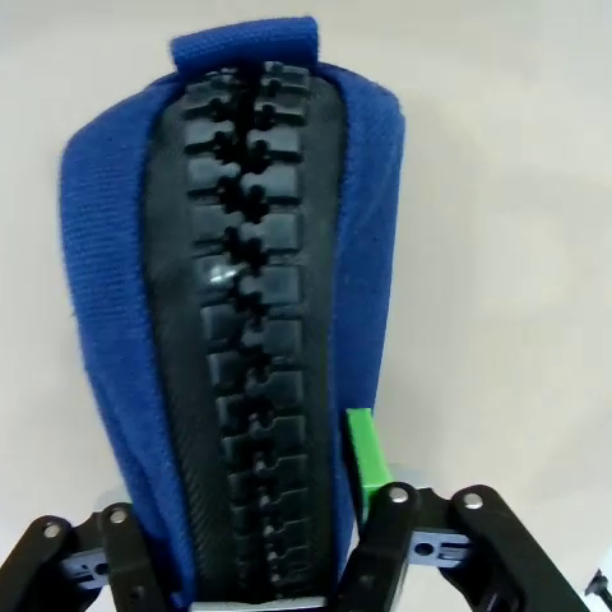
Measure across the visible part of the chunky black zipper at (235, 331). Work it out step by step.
Physical size ≈ 2.8 cm
Edges: (155, 330), (327, 333)
Apparent size = √((327 - 155)² + (333 - 330)²) = 172 px
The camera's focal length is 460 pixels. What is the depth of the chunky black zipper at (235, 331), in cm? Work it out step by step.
Distance from the camera = focal length × physical size / apparent size = 460 × 2.8 / 172 = 7.5 cm
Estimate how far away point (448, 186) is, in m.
0.163
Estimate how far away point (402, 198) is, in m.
0.163
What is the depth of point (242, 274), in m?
0.072
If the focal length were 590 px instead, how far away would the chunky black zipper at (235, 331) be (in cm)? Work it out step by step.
Distance from the camera = focal length × physical size / apparent size = 590 × 2.8 / 172 = 9.6 cm
